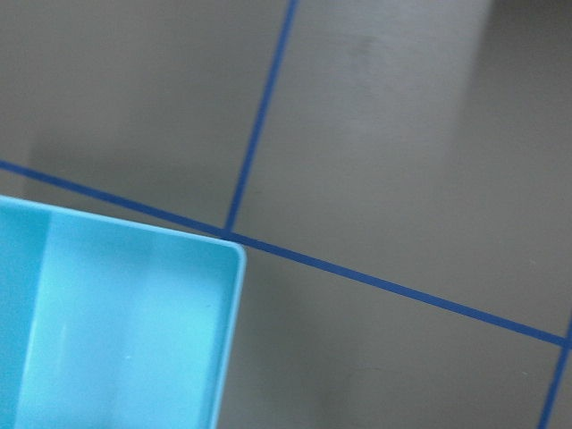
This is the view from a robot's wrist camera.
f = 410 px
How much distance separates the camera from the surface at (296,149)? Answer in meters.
0.465 m

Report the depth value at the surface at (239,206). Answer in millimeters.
468 mm

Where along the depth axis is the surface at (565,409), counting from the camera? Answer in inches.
18.3 in

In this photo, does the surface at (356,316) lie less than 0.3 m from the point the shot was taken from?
No

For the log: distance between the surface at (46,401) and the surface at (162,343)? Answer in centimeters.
14.3 cm

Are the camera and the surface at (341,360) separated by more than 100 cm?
No

